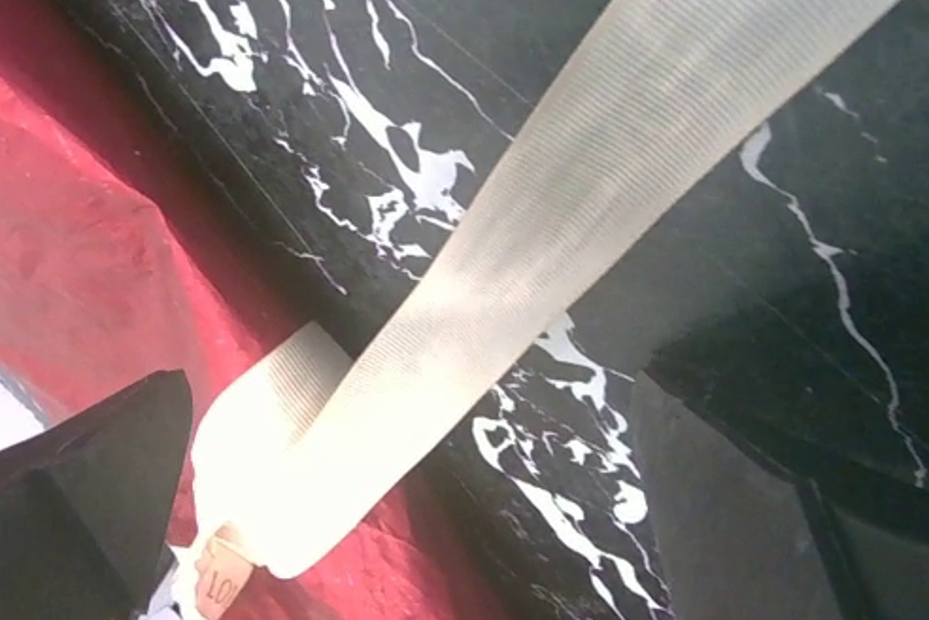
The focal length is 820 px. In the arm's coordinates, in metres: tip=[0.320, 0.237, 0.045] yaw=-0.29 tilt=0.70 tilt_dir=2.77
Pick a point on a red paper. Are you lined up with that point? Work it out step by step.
Red paper: at (50, 239)
Going straight down, the gripper lands at: (428, 328)
Error right in the image ≈ -0.105 m
Error up in the image ≈ -0.024 m, ignoring height (the point only appears above the landing spot because of the viewpoint)
Image right, in the arm's axes = (cos(yaw), sin(yaw)) = (cos(-0.29), sin(-0.29)) = (0.958, -0.286)
Image up, in the arm's axes = (-sin(yaw), cos(yaw)) = (0.286, 0.958)
Move = error right · image right + error up · image up = -0.105 · (0.958, -0.286) + (-0.024) · (0.286, 0.958) = (-0.107, 0.007) m
Target = tip + move = (0.320, 0.237) + (-0.107, 0.007) = (0.213, 0.244) m
Length of the move = √((-0.107)² + 0.007²) = 0.107 m
Lined up (within 0.02 m)? 0.107 ≥ 0.02, so no
